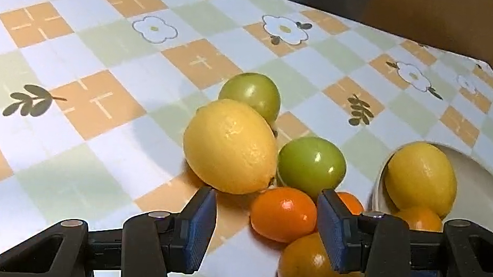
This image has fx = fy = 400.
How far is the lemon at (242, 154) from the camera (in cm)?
25.1
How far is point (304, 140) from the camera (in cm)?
27.4
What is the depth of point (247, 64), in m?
0.376
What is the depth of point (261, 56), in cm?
39.4
